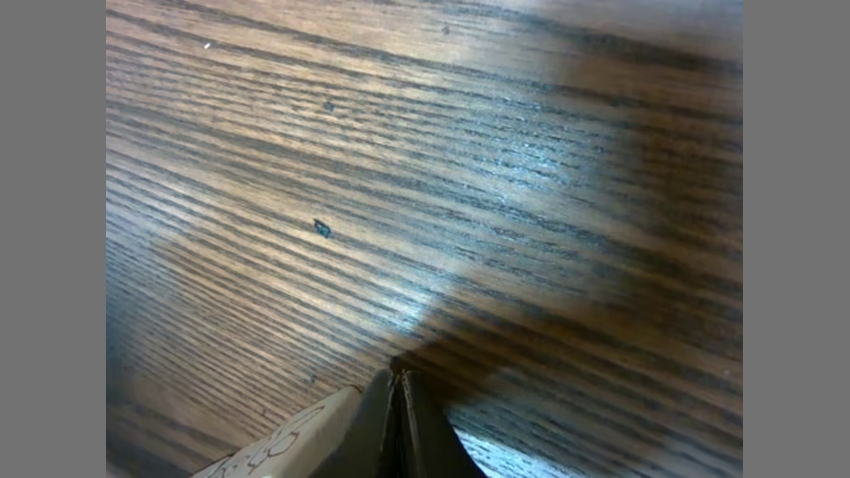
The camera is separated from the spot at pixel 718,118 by 6.4 centimetres.
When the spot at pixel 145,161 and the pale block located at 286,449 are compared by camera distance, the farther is the spot at pixel 145,161.
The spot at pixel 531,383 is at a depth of 8.6 centimetres.
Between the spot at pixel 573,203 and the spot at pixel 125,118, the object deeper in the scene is the spot at pixel 125,118.
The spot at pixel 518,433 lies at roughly 9.0 centimetres from the camera.
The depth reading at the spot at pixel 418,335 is 9.3 centimetres.
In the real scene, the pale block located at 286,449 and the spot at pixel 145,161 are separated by 8.3 centimetres, point to point.
